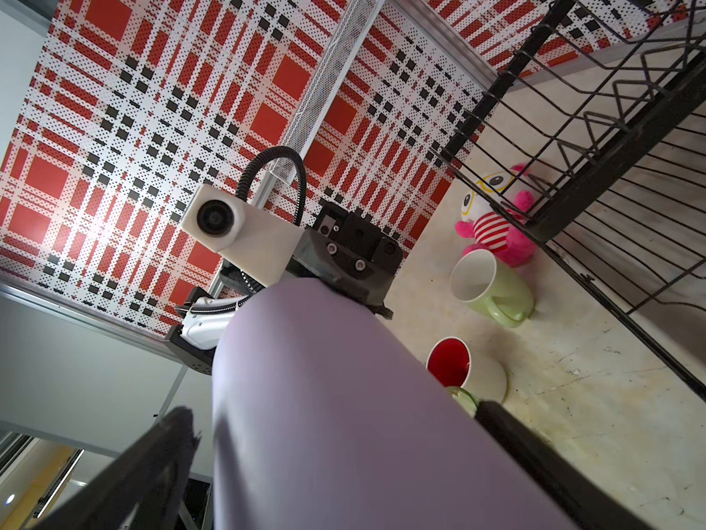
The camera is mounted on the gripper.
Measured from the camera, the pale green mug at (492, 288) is 423 millimeters away.
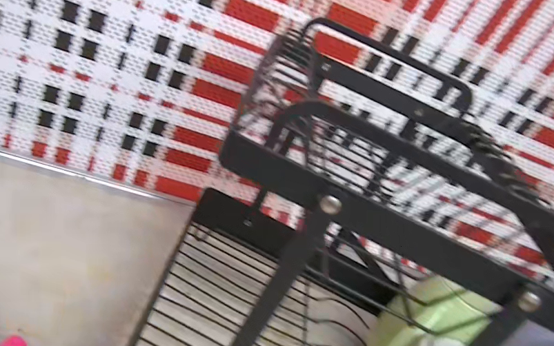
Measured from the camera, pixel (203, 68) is 565 millimeters away.
